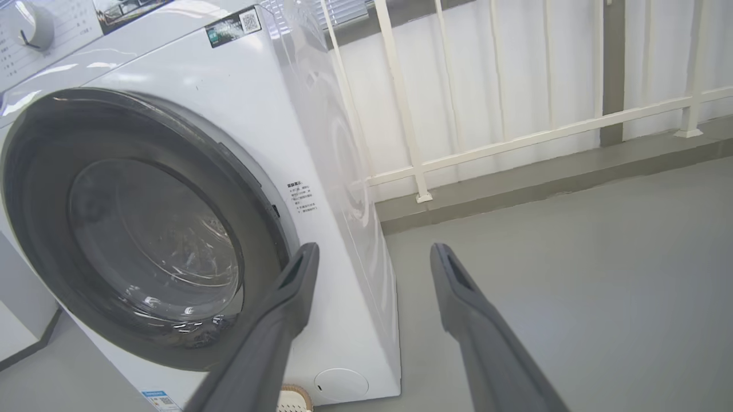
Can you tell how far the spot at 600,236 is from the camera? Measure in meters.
0.815m.

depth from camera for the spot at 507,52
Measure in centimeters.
103.6cm.

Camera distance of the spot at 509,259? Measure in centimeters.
84.8cm.

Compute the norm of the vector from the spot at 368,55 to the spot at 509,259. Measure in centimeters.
86.5cm.

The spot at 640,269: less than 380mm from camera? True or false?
False.

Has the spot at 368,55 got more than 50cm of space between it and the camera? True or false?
True.

